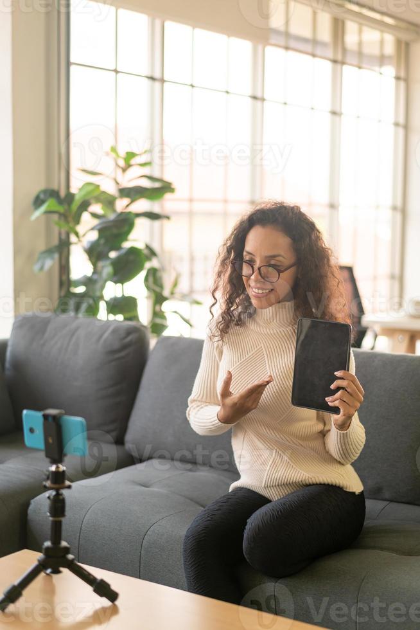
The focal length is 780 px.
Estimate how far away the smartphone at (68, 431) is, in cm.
125.5
